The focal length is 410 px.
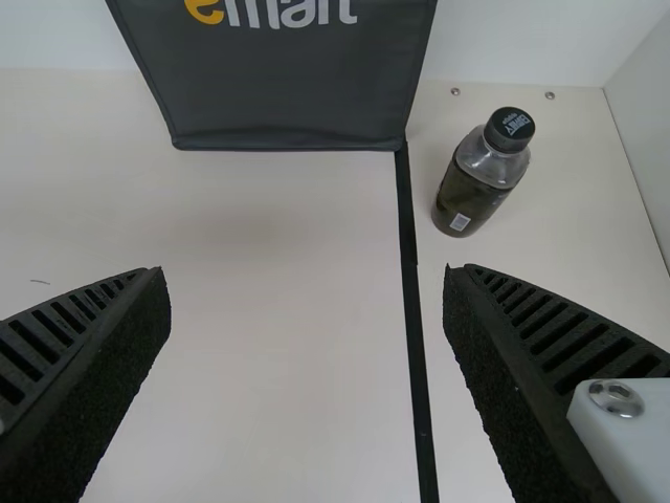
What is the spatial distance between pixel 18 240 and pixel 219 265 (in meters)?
0.234

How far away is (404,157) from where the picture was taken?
0.538 meters

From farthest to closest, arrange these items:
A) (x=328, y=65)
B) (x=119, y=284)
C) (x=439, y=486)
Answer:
(x=328, y=65), (x=439, y=486), (x=119, y=284)

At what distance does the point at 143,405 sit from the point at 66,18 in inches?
18.84

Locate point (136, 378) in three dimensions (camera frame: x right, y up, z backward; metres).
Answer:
(-0.047, -0.030, -0.097)

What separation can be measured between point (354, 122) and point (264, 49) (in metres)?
0.144

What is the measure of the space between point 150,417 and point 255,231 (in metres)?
0.222

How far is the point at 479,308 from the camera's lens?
9.4cm

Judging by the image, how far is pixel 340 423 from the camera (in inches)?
15.68

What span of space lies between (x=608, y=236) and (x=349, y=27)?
0.396 metres

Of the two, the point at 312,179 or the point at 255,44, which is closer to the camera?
the point at 255,44

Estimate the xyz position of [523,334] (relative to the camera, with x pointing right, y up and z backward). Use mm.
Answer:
(40, -18, -86)

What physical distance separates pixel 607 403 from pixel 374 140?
0.497 meters

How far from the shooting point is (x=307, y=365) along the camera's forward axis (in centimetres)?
42.1

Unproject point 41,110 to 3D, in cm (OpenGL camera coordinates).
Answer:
(-39.5, 18.9, -54.6)

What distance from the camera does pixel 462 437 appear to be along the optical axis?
398mm

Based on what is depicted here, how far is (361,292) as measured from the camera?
45.6 cm

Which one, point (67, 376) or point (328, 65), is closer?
point (67, 376)

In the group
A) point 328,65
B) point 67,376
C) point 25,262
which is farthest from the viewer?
point 25,262

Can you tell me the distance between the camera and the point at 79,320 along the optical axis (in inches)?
3.46

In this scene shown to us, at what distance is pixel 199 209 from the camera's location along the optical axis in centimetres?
49.2

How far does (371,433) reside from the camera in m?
0.396
